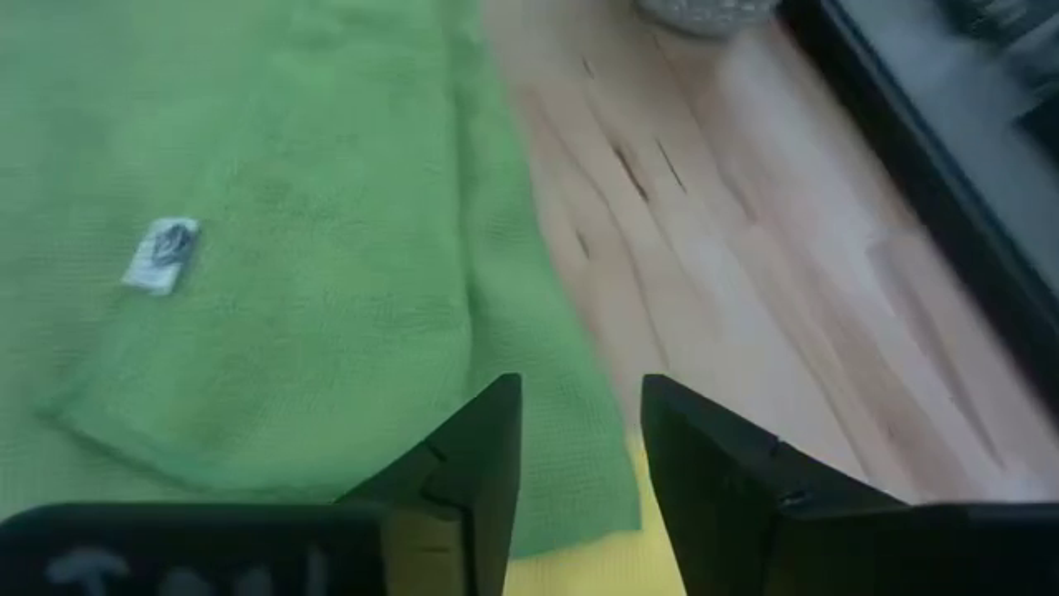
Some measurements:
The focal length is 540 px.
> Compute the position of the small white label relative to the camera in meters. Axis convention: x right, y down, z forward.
(-0.105, -0.014, 0.151)
